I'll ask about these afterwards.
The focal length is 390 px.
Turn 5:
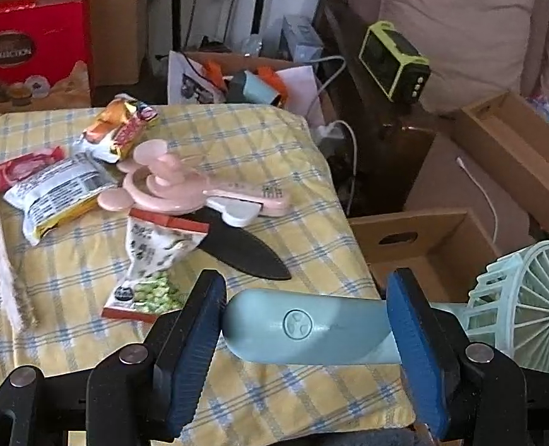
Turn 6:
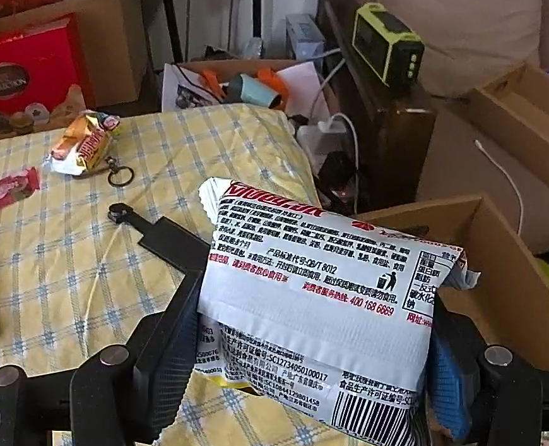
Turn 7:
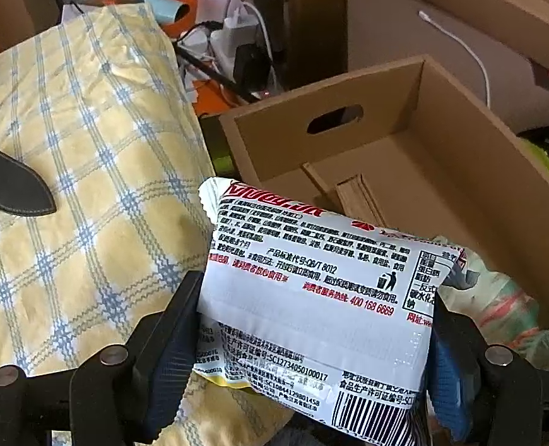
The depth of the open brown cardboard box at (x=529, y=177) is 11.5 in.
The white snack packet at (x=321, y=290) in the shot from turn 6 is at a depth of 3.7 in.
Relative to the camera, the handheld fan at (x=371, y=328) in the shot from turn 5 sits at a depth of 4.7 in.
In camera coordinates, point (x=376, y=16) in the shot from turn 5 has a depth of 34.1 in.
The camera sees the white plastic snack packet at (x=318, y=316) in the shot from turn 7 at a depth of 3.8 in.
